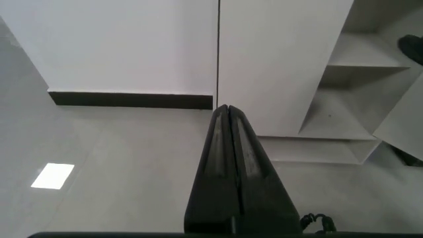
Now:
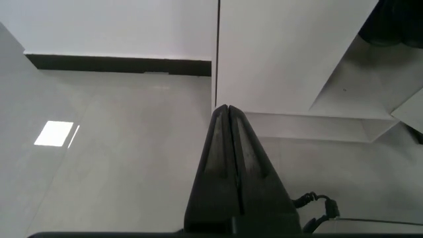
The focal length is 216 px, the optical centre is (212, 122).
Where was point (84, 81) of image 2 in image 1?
[98, 114]
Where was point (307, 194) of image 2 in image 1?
[305, 216]
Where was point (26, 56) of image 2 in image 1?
[49, 93]
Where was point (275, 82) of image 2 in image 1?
[266, 105]
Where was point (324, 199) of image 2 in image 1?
[321, 218]
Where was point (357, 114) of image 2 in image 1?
[343, 135]
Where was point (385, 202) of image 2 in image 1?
[383, 221]
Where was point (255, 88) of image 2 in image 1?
[250, 112]
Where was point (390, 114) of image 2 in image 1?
[372, 134]
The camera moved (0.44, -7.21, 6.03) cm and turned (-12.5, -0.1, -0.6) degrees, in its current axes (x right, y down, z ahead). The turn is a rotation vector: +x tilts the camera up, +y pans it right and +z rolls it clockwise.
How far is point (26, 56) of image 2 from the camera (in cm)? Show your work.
Match in image 1: (49, 93)
Lens distortion: small
Without the rotation = (49, 93) rotated by (12.5, 0.1, 0.6) degrees = (41, 41)
Disparity in x = 41 - 26 = 15 px
Pixels from centre = 41 - 212 = -171 px
Depth = (focal length · move right - pixels from centre · move ahead) / disparity = (216 · 0.44 - (-171) · 6.03) / 15 = (95.04 - (-1031.13)) / 15 = 1126.17 / 15 = 75.1 cm
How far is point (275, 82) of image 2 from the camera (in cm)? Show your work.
Match in image 1: (266, 105)
Lens distortion: small
Without the rotation = (266, 105) rotated by (12.5, 0.1, 0.6) degrees = (269, 57)
Disparity in y = 57 - 82 = -25 px
Pixels from centre = 57 - 122 = -65 px
Depth = (focal length · move down - pixels from centre · move ahead) / disparity = (216 · (-7.21) - (-65) · 6.03) / (-25) = (-1557.36 - (-391.95)) / (-25) = -1165.41 / (-25) = 46.6 cm
